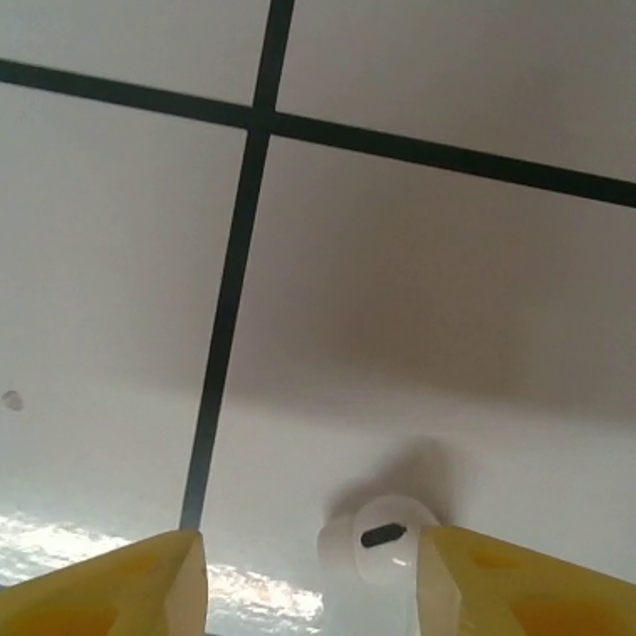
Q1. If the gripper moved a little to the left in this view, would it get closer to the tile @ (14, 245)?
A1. Yes.

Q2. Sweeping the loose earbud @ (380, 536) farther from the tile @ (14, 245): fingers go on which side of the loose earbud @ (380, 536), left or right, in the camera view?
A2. Left.

